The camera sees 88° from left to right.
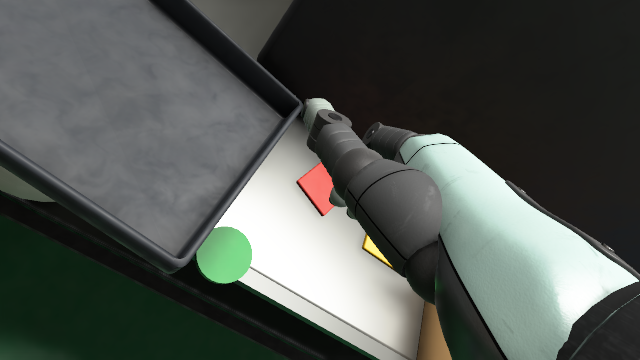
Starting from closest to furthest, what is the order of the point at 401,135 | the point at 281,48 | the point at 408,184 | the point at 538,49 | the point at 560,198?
the point at 408,184
the point at 401,135
the point at 538,49
the point at 281,48
the point at 560,198

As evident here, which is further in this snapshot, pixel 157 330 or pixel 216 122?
pixel 157 330

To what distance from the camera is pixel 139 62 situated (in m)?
0.435

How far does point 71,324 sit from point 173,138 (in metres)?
0.894

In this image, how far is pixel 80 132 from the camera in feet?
1.205

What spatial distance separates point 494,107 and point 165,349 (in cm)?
115.6

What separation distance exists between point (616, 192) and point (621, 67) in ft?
0.740

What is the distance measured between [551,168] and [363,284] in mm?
344

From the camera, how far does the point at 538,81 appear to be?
42.0cm

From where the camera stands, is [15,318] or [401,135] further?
[15,318]

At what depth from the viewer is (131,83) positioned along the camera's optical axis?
41.9 cm

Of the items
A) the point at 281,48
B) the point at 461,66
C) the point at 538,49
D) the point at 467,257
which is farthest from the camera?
the point at 281,48

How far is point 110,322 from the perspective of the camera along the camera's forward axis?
3.322 ft

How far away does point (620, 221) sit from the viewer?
548 millimetres

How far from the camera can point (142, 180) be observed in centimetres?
38.5

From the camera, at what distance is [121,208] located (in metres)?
0.363

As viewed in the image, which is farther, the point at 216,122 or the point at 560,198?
the point at 560,198

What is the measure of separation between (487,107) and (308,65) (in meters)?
0.271

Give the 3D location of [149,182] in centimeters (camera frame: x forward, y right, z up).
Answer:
(38.9, -20.1, -0.3)

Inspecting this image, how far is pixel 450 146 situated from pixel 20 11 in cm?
50.0

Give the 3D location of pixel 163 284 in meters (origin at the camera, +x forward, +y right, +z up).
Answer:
(0.933, -0.442, -0.295)

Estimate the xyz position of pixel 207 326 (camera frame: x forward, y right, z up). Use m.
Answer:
(1.157, -0.394, -0.513)

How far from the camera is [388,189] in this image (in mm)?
106
